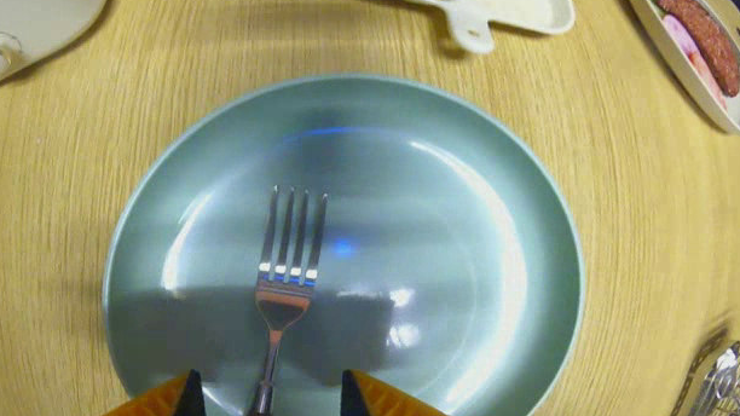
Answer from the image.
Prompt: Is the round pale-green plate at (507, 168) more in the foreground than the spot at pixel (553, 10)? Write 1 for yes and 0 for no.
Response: 1

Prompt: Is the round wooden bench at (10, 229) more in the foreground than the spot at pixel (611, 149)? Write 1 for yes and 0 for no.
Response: 1

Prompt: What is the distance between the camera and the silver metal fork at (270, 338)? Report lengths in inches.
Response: Looks like 6.1 in.

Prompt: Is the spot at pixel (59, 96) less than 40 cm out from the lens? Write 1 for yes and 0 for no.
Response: 1

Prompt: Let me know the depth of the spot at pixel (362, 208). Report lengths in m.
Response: The camera is 0.168 m from the spot at pixel (362, 208).

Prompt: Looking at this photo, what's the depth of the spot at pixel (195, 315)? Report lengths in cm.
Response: It's 15.0 cm away.

